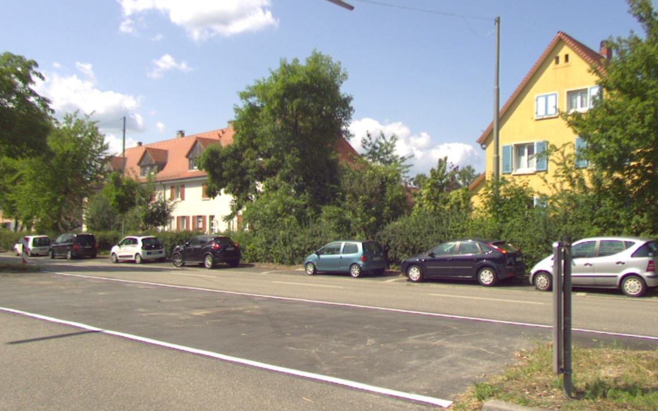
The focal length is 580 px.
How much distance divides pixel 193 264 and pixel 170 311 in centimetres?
1822

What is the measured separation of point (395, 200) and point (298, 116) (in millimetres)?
6930

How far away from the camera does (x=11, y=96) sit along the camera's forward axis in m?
23.4

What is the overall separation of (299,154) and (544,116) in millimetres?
12576

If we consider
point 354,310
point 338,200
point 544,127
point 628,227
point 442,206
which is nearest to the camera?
point 354,310

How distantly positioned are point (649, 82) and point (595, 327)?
10216 millimetres

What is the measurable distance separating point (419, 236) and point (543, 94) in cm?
1171

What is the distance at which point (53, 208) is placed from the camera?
43.7m

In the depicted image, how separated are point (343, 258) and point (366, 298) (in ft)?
27.8

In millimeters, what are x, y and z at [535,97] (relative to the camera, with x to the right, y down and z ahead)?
(10423, -5258, 29216)

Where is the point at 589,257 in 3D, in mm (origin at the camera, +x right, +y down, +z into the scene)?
(7394, 1440, 16341)

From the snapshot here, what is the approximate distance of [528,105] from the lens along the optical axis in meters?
29.5

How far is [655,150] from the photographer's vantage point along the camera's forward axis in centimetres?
1782

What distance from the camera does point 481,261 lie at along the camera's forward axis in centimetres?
1839

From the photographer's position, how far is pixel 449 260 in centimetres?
1901

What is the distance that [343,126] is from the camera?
2812 centimetres

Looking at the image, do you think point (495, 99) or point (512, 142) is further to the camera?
point (512, 142)

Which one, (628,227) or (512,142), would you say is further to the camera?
(512,142)

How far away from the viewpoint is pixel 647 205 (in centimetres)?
1842

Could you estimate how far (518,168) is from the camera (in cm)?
3005

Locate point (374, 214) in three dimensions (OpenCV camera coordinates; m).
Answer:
(1.91, 0.38, 24.28)

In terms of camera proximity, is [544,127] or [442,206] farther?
[544,127]

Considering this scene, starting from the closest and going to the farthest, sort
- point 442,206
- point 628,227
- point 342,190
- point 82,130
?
point 628,227 < point 442,206 < point 342,190 < point 82,130
